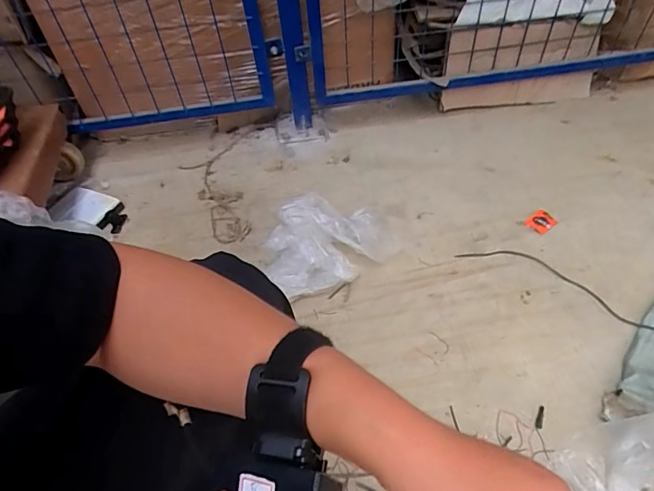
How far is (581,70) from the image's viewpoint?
134.0cm

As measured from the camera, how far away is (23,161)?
103.8 cm

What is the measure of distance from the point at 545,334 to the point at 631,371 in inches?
5.64

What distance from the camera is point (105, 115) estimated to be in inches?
46.13

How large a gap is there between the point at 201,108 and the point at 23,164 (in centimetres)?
43.3

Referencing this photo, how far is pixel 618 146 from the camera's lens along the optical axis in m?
1.206

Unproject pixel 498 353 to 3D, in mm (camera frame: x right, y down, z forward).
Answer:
(312, 196, 839)

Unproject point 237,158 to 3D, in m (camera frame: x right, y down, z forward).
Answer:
(-0.237, -0.229, 1.224)

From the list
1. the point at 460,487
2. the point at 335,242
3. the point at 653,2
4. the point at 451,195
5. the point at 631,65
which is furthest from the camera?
the point at 631,65

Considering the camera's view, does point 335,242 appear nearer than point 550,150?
Yes

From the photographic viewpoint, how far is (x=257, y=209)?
1.090 metres

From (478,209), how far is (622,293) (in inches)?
13.17

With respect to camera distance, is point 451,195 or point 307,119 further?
point 307,119

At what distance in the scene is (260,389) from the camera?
0.259 meters

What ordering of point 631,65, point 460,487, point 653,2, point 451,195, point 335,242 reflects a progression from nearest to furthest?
point 460,487 < point 335,242 < point 451,195 < point 653,2 < point 631,65

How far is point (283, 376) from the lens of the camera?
10.19 inches

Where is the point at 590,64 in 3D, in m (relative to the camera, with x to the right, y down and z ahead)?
(0.760, -0.520, 1.330)

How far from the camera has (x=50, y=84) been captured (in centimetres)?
113.1

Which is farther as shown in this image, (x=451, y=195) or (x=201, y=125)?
(x=201, y=125)

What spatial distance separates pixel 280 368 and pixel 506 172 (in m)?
1.031

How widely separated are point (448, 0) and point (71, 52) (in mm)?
915

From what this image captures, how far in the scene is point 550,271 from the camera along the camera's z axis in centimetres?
94.5

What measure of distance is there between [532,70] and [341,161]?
0.620 meters
